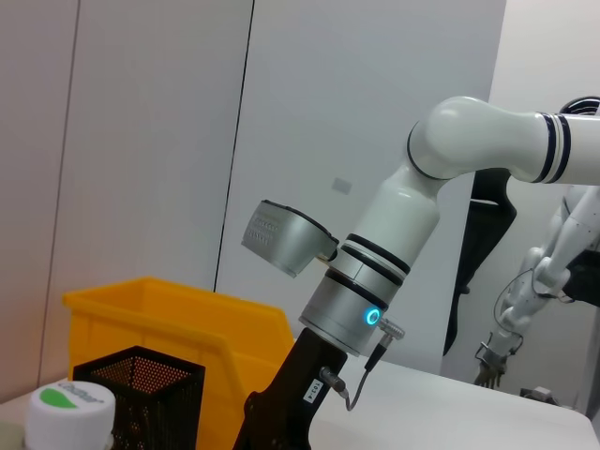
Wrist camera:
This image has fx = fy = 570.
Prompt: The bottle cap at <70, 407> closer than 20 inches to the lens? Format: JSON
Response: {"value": true}

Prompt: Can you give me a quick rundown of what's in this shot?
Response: A white robot arm with a glowing blue ring near its wrist reaches down over a white surface. On the left there's a yellow bin, a black mesh container and a white lid with a green leaf-like mark. Another robot arm is visible in the background on the right, and pale panels stand behind everything.

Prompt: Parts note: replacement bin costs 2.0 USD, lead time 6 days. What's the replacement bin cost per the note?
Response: 2.0 USD

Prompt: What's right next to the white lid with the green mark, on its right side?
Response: a black mesh container

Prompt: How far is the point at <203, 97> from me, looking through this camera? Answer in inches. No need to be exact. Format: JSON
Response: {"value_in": 33}

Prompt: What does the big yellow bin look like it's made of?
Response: plastic

